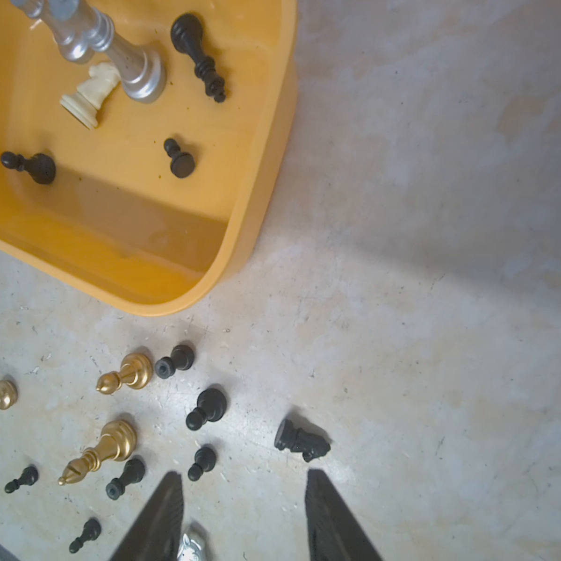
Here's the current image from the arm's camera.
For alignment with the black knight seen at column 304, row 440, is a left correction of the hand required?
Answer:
no
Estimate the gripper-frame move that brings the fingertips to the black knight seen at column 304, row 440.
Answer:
right: 0.034 metres, down: 0.070 metres, forward: 0.070 metres
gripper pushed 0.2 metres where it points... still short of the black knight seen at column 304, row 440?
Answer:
no
